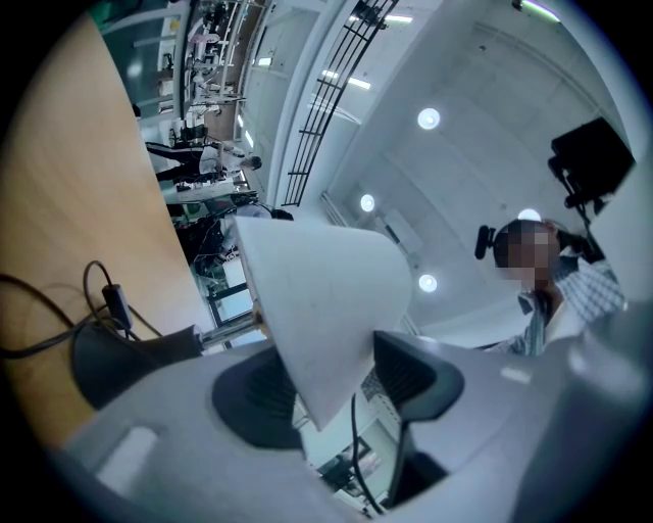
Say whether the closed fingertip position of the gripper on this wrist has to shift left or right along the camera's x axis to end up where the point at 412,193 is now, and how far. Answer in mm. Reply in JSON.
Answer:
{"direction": "right", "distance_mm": 2241}

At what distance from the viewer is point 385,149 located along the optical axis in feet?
13.159

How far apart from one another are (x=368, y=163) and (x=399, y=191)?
1441 mm

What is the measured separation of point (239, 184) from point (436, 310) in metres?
7.309

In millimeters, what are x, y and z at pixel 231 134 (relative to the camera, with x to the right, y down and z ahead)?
(-3417, -4252, 3743)

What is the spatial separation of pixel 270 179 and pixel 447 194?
4573 mm

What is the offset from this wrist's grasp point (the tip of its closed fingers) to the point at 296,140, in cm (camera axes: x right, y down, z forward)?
(-89.6, -300.8, 306.0)

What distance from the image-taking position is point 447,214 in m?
3.332

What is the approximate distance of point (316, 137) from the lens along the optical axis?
11.021ft

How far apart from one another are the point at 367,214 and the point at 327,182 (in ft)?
5.896

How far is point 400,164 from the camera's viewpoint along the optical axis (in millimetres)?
3837

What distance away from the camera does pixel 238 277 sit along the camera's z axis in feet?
11.948

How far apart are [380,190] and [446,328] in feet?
14.895

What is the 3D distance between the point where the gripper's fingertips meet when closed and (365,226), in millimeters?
5152

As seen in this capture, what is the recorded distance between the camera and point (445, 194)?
10.608 feet

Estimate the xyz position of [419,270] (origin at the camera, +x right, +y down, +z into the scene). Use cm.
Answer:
(259.9, 29.8, 420.8)

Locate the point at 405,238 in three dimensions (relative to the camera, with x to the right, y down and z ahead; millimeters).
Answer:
(1987, -590, 3924)

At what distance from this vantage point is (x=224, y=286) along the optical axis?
335.3 cm

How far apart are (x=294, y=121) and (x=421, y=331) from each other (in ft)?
20.412

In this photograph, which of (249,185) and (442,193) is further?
(249,185)

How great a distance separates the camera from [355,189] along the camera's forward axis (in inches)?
203.60

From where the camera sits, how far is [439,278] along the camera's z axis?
381.4cm

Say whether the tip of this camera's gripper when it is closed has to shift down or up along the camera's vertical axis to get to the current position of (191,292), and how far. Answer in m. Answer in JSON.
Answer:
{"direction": "down", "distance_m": 0.069}

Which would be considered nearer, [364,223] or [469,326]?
[469,326]

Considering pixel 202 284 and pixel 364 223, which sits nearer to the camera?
pixel 202 284
